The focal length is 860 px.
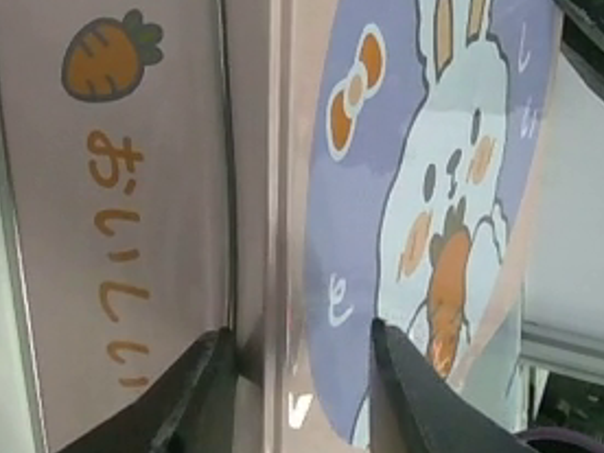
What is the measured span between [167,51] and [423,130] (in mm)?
71

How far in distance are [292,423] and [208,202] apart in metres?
0.047

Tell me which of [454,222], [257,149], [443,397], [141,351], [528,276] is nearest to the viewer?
[443,397]

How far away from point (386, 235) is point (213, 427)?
76 mm

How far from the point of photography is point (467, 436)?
0.091 meters

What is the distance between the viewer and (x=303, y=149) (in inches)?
5.29

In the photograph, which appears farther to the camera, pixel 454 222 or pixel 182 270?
pixel 454 222

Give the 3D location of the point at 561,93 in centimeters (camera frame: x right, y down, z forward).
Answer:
(18.2, -9.4, 60.2)

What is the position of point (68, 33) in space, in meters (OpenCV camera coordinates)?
(-0.037, -0.031, 0.137)

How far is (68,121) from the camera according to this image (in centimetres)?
14.5

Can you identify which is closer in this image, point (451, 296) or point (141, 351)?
point (141, 351)

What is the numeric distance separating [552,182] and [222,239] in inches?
22.49

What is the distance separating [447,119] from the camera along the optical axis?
198 millimetres

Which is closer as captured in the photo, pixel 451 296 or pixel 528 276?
pixel 451 296

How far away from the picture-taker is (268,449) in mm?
157

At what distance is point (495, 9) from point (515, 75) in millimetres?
35

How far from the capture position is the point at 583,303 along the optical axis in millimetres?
770

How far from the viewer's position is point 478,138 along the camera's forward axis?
223 millimetres

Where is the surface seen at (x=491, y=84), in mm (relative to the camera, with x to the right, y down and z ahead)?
(50, -37, 224)

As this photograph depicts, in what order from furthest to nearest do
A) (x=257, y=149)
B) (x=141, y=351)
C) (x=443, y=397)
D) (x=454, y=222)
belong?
(x=454, y=222)
(x=141, y=351)
(x=257, y=149)
(x=443, y=397)

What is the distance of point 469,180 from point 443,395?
0.420ft

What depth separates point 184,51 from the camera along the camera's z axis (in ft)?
0.422

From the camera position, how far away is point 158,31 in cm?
12.9
